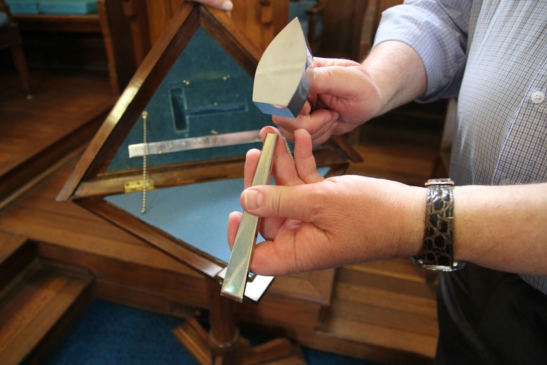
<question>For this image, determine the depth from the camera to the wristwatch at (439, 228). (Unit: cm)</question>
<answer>I'd estimate 32.8 cm.</answer>
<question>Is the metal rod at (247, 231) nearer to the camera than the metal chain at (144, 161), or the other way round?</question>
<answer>The nearer one is the metal rod.</answer>
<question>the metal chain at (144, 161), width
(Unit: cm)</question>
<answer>Around 0.3 cm, I'd say.</answer>
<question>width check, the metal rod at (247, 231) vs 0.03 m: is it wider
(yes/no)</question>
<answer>no</answer>
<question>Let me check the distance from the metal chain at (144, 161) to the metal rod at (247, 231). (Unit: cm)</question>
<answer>~25.3 cm</answer>
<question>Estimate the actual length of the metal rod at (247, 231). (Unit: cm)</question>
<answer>It measures roughly 12.2 cm.</answer>
